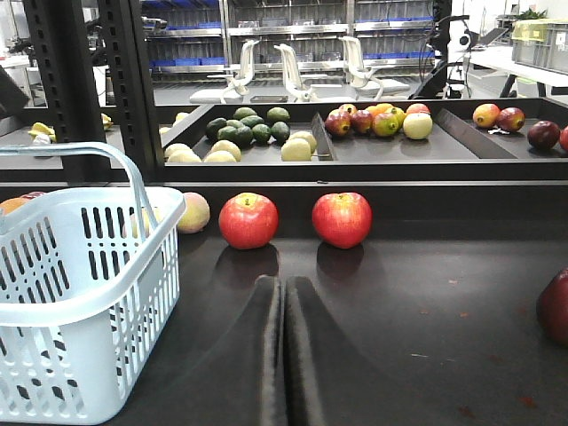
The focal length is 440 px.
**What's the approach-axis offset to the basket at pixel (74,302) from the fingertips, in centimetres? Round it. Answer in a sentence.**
Projected onto the approach axis, the distance from the fingertips to the basket at pixel (74,302) comes to 19 centimetres.

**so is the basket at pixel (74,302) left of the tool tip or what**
yes

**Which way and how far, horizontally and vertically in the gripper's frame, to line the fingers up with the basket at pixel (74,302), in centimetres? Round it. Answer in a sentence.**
The alignment correction needed for the basket at pixel (74,302) in the gripper frame is 16 centimetres to the left and 13 centimetres down.

